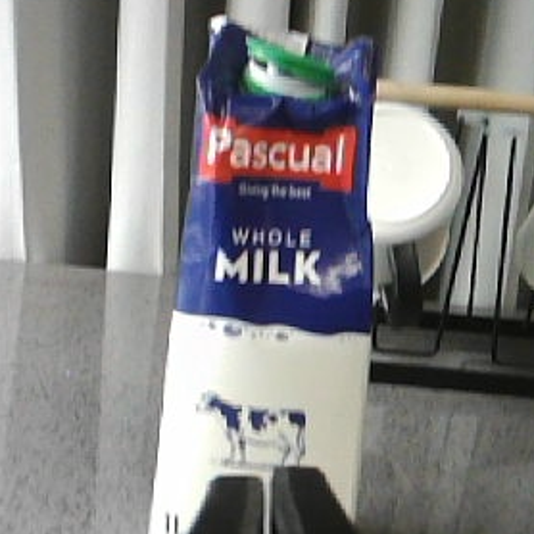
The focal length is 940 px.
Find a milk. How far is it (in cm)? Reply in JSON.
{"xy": [260, 362], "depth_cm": 30.9}
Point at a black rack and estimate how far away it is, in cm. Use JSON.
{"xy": [513, 362], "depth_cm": 62.7}
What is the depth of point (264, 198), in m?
0.304
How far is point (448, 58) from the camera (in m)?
0.748
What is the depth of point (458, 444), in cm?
50.4
